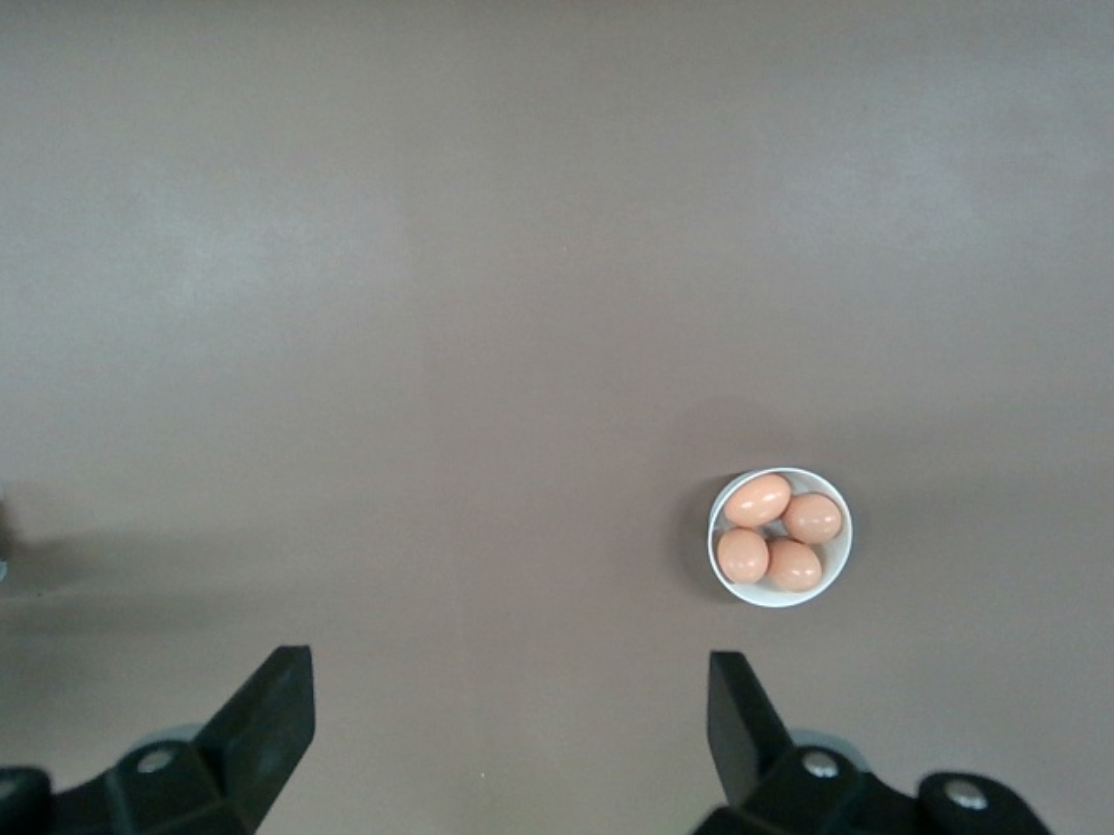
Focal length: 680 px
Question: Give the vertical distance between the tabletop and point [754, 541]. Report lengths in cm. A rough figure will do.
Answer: 4

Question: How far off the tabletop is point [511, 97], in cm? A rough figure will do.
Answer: 0

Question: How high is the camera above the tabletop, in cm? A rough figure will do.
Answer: 56

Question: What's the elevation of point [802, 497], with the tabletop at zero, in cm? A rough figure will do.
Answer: 2

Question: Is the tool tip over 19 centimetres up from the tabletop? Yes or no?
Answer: Yes.

